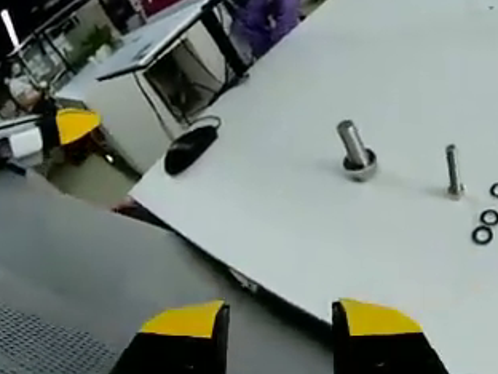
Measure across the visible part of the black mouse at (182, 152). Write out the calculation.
Physical span ≈ 10.9 cm
Opposite edges: (166, 169), (210, 125)
Span in the image = √((210 - 166)² + (169 - 125)²) = 62 px
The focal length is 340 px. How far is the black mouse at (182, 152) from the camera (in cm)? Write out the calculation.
Distance from the camera = focal length × physical span / span in the image = 340 × 10.9 / 62 = 59.8 cm
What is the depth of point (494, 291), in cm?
20.2
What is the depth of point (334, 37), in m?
0.68
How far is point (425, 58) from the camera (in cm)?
46.6
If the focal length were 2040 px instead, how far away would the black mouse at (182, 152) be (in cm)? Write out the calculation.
Distance from the camera = focal length × physical span / span in the image = 2040 × 10.9 / 62 = 358.6 cm
